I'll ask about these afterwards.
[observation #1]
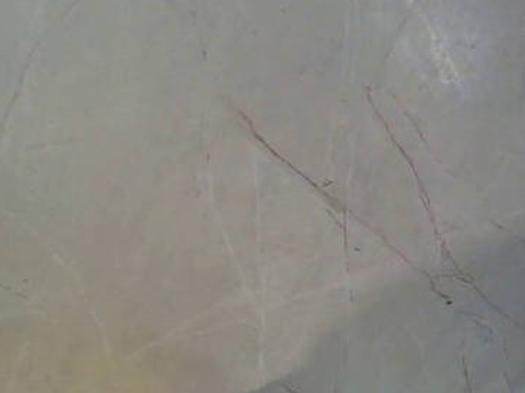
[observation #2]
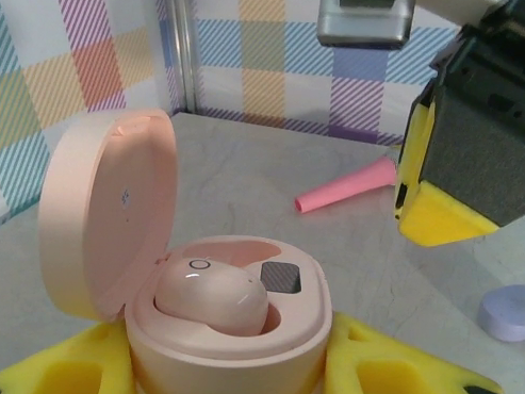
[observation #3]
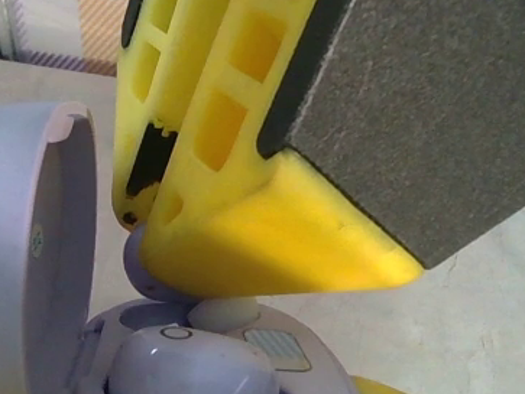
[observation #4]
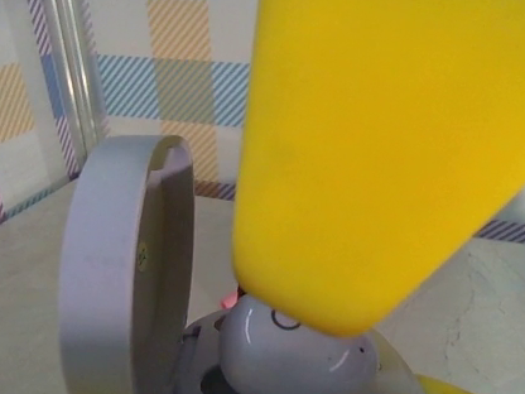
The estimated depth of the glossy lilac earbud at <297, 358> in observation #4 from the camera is 0.060m.
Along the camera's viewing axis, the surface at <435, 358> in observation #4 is 0.392m out.
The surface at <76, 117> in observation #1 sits 0.077m from the camera.
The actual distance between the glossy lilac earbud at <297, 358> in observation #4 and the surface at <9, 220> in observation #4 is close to 0.647m.
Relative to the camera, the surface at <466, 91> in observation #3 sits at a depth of 0.068m.
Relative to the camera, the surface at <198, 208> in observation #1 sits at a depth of 0.087m.
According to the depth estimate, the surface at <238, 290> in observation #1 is 0.094m from the camera.
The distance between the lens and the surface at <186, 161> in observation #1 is 0.085m.
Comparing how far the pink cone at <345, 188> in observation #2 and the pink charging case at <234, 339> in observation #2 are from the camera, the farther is the pink cone.
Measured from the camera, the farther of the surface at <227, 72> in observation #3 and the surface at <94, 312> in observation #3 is the surface at <94, 312> in observation #3.
